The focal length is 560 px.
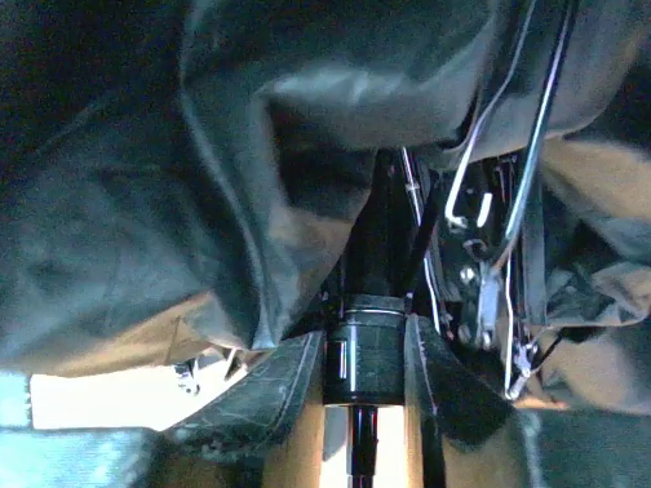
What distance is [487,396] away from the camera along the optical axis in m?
0.088

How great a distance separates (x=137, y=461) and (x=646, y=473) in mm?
33

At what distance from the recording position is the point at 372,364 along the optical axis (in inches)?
5.06

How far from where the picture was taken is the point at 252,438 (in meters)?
0.072

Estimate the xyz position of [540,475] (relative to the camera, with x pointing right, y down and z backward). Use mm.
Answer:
(14, 15, -33)

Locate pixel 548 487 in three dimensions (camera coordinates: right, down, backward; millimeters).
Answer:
(14, 15, -33)

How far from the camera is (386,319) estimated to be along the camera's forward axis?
0.134 meters

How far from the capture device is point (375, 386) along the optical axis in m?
0.126

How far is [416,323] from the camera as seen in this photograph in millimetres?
133

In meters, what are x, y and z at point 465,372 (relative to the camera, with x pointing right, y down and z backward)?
(0.026, 0.024, -0.101)

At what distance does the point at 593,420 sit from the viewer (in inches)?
1.34

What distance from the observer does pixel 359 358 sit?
12.9 cm

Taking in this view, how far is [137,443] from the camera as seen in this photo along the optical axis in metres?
0.040
